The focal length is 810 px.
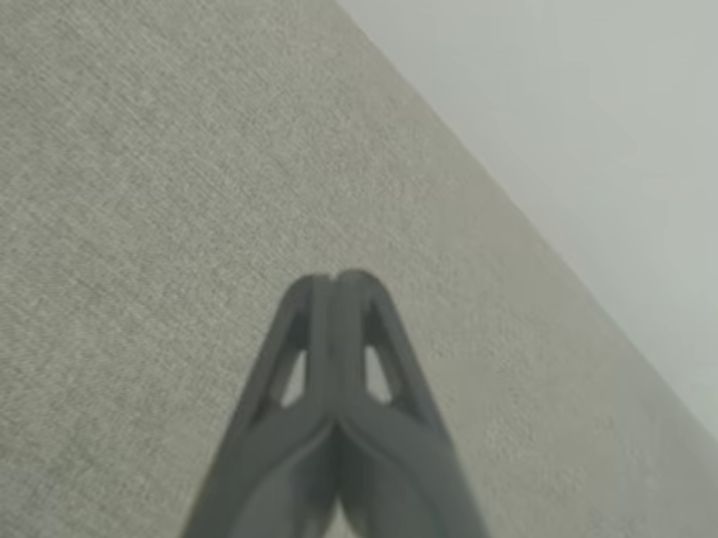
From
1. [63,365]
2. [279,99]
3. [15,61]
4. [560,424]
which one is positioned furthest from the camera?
[560,424]

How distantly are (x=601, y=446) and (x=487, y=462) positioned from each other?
0.380ft

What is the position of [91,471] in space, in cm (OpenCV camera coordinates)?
(-6.2, 4.7, 19.0)

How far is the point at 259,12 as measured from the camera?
0.34 m

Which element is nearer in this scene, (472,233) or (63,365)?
(63,365)

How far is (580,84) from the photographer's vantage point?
0.62m

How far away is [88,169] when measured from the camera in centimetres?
22.6

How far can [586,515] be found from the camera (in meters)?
0.35

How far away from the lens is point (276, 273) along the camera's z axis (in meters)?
0.27

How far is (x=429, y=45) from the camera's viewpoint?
0.62 metres

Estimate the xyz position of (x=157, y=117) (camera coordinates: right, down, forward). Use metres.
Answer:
(-0.064, -0.048, 0.257)

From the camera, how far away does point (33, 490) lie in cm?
17.8

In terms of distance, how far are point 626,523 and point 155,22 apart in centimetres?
30.2

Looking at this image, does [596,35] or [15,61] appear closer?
[15,61]

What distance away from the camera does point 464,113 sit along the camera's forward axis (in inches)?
25.76

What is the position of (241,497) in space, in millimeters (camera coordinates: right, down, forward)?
(-10, 20, 73)

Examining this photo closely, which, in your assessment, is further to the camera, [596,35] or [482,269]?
[596,35]

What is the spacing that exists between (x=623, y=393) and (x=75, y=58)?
1.145 feet

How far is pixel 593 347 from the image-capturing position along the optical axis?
457 mm

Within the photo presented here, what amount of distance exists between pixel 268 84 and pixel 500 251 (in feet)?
0.53

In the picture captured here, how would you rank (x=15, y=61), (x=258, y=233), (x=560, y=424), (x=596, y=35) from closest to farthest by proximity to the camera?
(x=15, y=61) < (x=258, y=233) < (x=560, y=424) < (x=596, y=35)

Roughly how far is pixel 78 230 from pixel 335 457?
15.4 centimetres

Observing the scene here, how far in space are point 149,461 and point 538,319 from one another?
0.837 feet
